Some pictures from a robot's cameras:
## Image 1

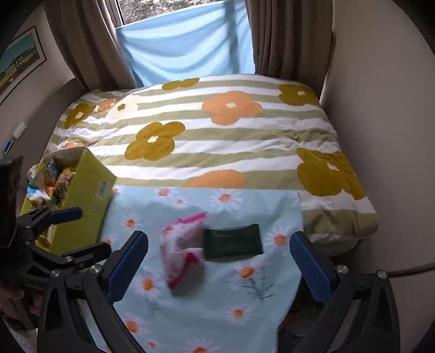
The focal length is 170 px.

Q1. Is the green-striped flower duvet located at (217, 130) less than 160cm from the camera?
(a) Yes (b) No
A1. a

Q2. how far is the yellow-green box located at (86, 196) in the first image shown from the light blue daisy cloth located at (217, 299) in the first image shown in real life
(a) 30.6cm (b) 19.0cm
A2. a

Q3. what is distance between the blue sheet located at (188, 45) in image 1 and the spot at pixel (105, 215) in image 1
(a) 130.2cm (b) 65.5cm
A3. a

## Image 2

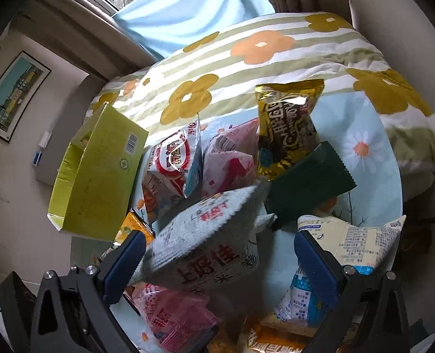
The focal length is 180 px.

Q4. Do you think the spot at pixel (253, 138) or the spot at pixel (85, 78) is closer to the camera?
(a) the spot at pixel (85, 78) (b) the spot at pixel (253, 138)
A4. b

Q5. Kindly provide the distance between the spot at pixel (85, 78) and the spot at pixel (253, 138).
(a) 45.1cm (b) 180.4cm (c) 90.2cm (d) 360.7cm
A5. b

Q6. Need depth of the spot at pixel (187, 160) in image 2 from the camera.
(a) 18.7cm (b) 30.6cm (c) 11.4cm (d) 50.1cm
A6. a

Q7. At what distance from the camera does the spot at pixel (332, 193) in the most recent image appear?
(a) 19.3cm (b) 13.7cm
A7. b

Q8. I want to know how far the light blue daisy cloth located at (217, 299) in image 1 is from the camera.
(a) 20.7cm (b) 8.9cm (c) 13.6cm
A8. a

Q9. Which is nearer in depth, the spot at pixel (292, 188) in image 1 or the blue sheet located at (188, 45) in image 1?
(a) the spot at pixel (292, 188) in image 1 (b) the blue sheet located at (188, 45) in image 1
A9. a

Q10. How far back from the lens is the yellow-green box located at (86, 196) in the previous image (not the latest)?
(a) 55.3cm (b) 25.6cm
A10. b

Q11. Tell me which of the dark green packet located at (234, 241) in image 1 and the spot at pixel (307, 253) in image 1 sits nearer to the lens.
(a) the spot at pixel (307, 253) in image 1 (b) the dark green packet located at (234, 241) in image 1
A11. a

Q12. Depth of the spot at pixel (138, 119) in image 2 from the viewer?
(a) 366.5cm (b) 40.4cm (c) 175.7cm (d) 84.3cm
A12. d

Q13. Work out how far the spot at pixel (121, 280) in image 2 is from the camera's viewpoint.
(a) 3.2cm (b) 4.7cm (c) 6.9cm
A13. c

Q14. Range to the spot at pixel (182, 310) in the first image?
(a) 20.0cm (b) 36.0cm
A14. a

